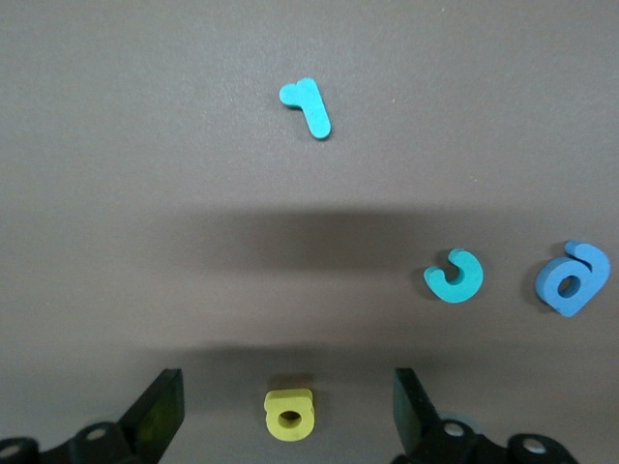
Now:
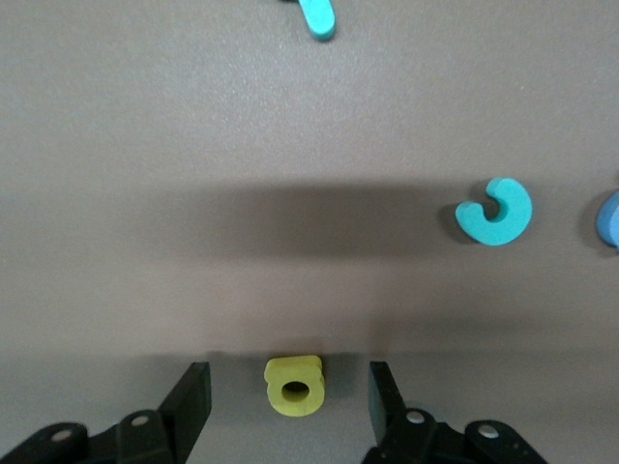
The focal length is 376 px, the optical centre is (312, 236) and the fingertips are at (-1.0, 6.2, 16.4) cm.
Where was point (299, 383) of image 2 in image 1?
[293, 412]
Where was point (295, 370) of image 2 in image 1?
[290, 401]
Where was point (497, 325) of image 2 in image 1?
[458, 365]
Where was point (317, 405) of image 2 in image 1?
[308, 431]
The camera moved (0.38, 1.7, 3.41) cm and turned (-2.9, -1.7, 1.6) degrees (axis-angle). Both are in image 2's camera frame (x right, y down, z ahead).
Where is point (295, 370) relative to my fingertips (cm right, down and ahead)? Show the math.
Match in image 1: (290, 401)
Lens distortion: small
Corrected for the turn = (290, 401) rotated by (2.9, 1.7, -1.6) degrees = (306, 379)
Shift in x = 306 - 295 = 11 px
Pixels from centre = 306 - 312 = -6 px
Depth = (focal length * move right - pixels from centre * move ahead) / shift = (376 * 0.38 - (-6) * 3.41) / 11 = (142.88 - (-20.46)) / 11 = 163.34 / 11 = 14.8 cm
Right of the camera = (x - centre x) * depth / focal length = (295 - 312) * 14.8 / 376 = -0.7 cm
Down from the camera = (y - centre y) * depth / focal length = (370 - 236) * 14.8 / 376 = 5.3 cm
Offset = (right, down, depth) - fingertips = (-0.7, 5.3, 14.8) - (-1.0, 6.2, 16.4) = (0.3, -0.9, -1.6) cm
Between the fingers? yes
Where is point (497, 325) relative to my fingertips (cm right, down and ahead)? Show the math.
Match in image 1: (458, 365)
Lens distortion: small
Corrected for the turn = (458, 365) rotated by (2.9, 1.7, -1.6) degrees = (472, 341)
Shift in x = 472 - 497 = -25 px
Pixels from centre = 472 - 312 = 160 px
Depth = (focal length * move right - pixels from centre * move ahead) / shift = (376 * 0.38 - 160 * 3.41) / (-25) = (142.88 - 545.6) / (-25) = -402.72 / (-25) = 16.1 cm
Right of the camera = (x - centre x) * depth / focal length = (497 - 312) * 16.1 / 376 = 7.9 cm
Down from the camera = (y - centre y) * depth / focal length = (325 - 236) * 16.1 / 376 = 3.8 cm
Offset = (right, down, depth) - fingertips = (7.9, 3.8, 16.1) - (-1.0, 6.2, 16.4) = (8.9, -2.4, -0.3) cm
Between the fingers? no
